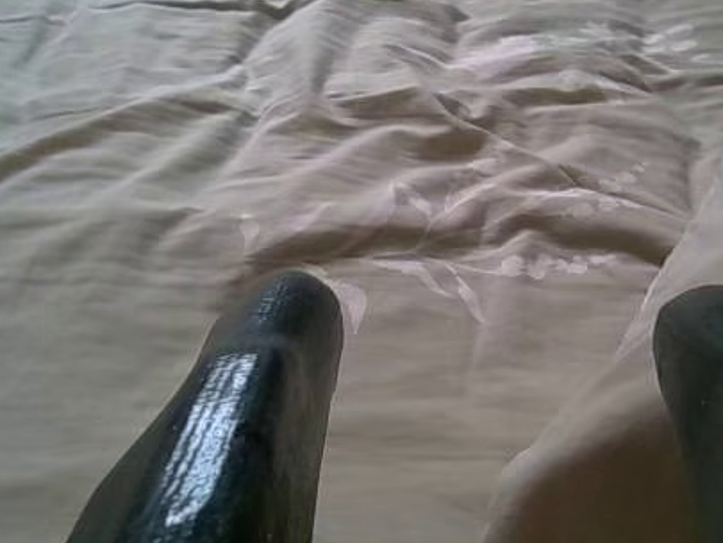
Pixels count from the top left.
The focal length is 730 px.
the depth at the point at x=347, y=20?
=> Maybe 0.541 m.
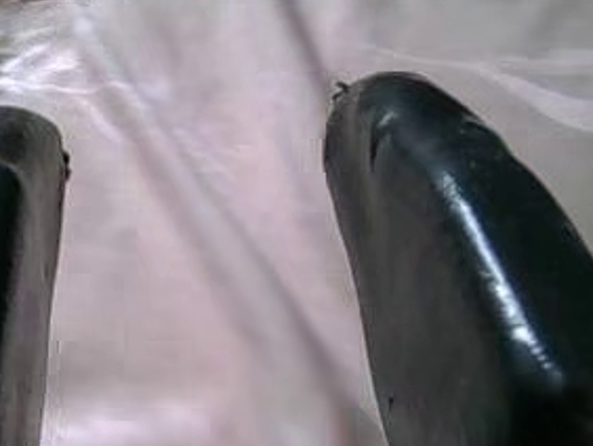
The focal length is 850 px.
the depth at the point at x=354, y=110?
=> Maybe 0.093 m.
